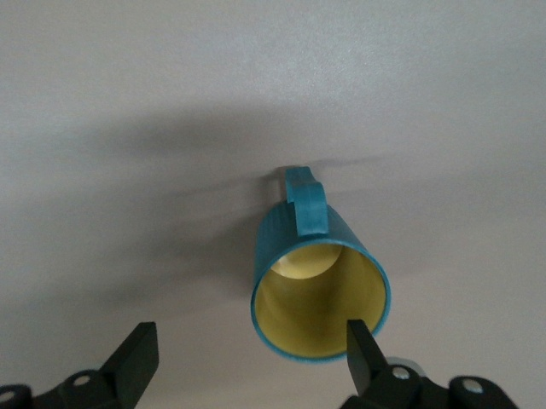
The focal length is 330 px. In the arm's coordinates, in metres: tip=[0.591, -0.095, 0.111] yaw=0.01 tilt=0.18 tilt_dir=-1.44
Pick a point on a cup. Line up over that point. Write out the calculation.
Cup: pixel (319, 280)
Where the gripper would land: (254, 294)
Gap right in the image ≈ 0.052 m
Gap up in the image ≈ -0.037 m (measured parallel to the ground, though from here the point appears above the landing spot)
Image right, in the arm's axes = (cos(yaw), sin(yaw)) = (cos(0.01), sin(0.01)) = (1.000, 0.010)
Image up, in the arm's axes = (-sin(yaw), cos(yaw)) = (-0.010, 1.000)
Move = gap right × image right + gap up × image up = 0.052 × (1.000, 0.010) + (-0.037) × (-0.010, 1.000) = (0.052, -0.036) m
Goal = tip + move = (0.591, -0.095) + (0.052, -0.036) = (0.643, -0.131) m
Length of the move = √(0.052² + (-0.036)²) = 0.063 m
Already lined up (within 0.02 m)? 0.063 ≥ 0.02, so no
